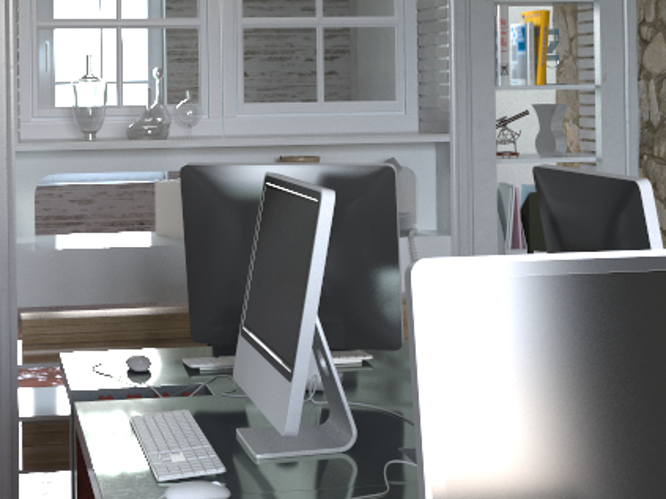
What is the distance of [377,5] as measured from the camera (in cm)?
510

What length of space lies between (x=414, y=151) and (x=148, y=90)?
3.29 ft

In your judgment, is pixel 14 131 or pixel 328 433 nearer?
pixel 328 433

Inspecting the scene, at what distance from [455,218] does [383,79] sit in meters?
0.62

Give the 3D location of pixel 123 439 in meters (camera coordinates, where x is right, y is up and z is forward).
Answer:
(-0.39, -0.35, 2.64)

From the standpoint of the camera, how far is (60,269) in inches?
180

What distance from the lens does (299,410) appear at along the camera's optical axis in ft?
7.77

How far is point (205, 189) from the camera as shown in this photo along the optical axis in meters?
3.10

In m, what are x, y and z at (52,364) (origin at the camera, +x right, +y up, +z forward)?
(-0.92, -0.38, 4.60)

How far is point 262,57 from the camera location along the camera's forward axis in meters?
5.02

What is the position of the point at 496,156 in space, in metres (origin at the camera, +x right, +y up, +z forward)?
(0.59, 0.34, 5.12)

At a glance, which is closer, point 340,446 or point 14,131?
point 340,446

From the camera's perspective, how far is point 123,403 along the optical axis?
293 cm

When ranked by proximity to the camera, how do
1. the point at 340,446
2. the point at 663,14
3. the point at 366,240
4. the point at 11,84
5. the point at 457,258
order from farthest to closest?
the point at 663,14 > the point at 11,84 > the point at 366,240 > the point at 340,446 > the point at 457,258

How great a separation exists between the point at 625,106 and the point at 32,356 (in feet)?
7.31

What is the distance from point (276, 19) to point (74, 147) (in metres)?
0.93

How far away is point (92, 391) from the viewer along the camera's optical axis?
3.07 metres

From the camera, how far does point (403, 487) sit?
7.75 feet

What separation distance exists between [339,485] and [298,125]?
2817 mm

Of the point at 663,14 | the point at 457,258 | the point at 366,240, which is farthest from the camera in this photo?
the point at 663,14

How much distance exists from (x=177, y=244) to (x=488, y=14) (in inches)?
52.7

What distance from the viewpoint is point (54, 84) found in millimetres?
4844

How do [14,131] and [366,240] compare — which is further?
[14,131]
